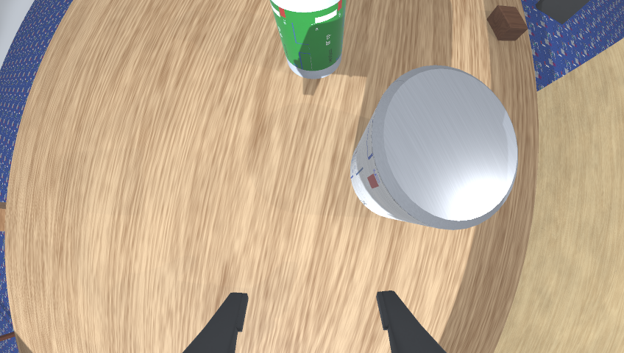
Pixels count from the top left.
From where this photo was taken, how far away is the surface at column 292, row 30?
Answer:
152 mm, roughly.
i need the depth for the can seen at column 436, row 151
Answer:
98 mm.
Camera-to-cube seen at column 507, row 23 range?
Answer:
Somewhere near 188 mm.
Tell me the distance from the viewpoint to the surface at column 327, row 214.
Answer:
Depth: 207 mm.
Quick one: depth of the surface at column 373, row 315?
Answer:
Close to 195 mm.
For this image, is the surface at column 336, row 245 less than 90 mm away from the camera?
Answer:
No.
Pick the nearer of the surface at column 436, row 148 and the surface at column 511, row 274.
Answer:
Going with the surface at column 436, row 148.
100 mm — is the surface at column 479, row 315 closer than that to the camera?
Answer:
No.
